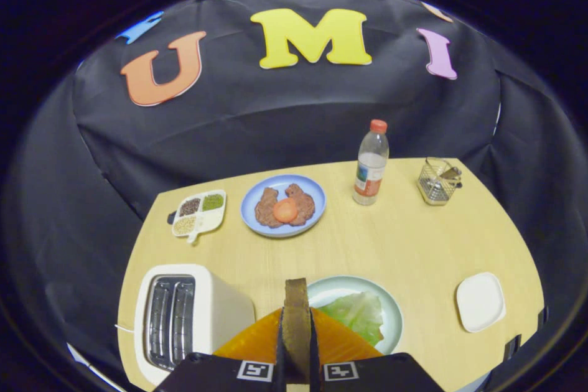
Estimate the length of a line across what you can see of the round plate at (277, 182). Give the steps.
Physical size: about 20.6 cm
Opposite edges: (241, 205), (325, 205)
Apparent size = 325 - 241 = 84 px
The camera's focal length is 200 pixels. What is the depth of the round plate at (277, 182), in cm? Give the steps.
Distance = focal length * physical size / apparent size = 200 * 20.6 / 84 = 49.0 cm
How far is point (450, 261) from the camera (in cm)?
34.5
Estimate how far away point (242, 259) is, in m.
0.411
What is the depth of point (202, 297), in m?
0.190
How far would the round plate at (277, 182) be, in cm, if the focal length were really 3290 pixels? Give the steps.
Distance = focal length * physical size / apparent size = 3290 * 20.6 / 84 = 806.8 cm
